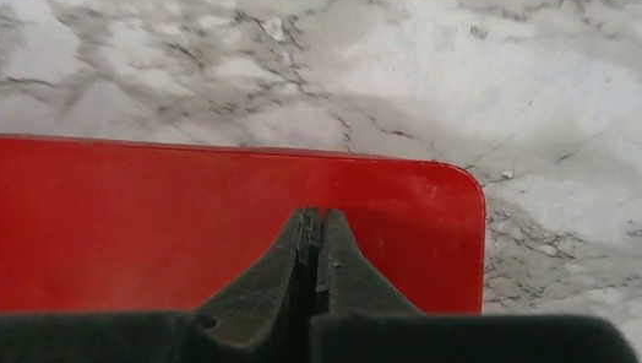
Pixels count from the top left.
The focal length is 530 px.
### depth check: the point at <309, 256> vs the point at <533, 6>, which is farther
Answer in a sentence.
The point at <533, 6> is more distant.

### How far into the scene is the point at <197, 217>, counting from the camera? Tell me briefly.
17.3 cm or so.

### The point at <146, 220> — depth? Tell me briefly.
Approximately 17.6 cm.

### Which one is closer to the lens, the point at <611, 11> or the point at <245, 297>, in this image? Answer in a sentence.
The point at <245, 297> is closest.

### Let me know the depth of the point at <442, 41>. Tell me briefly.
Roughly 22.9 cm.

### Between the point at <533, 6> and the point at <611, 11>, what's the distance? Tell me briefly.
Straight line: 3.3 cm.

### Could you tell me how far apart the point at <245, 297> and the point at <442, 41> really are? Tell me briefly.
About 17.7 cm, straight-line.

